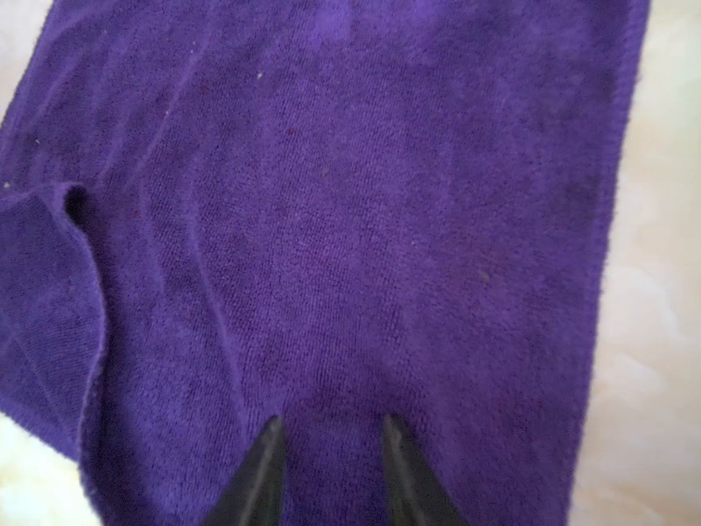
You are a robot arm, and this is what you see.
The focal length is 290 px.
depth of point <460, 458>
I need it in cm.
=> I'd estimate 9.4 centimeters.
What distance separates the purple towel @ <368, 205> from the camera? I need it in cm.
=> That's 11.3 centimeters.
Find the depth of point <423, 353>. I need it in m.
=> Its depth is about 0.100 meters.
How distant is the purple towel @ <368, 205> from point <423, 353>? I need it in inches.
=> My estimate is 2.1 inches.
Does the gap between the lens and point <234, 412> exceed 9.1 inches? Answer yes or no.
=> no
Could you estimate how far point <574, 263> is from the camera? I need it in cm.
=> About 10.2 centimeters from the camera.
